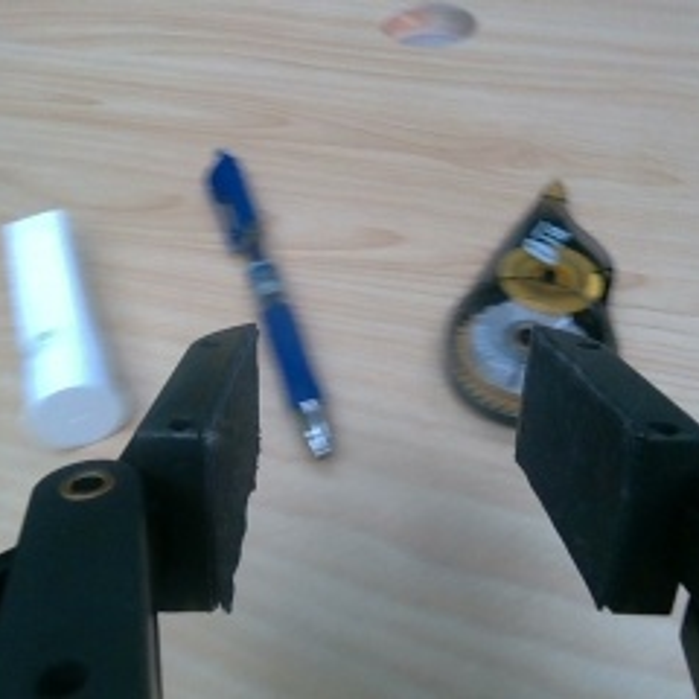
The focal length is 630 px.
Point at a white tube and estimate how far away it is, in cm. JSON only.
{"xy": [59, 330], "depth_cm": 18.5}
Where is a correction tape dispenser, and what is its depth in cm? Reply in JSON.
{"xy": [531, 298], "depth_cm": 18.9}
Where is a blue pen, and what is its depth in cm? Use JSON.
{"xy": [272, 298], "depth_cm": 20.4}
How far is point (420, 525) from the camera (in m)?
0.16
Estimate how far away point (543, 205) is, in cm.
21.8
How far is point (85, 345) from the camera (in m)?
0.18
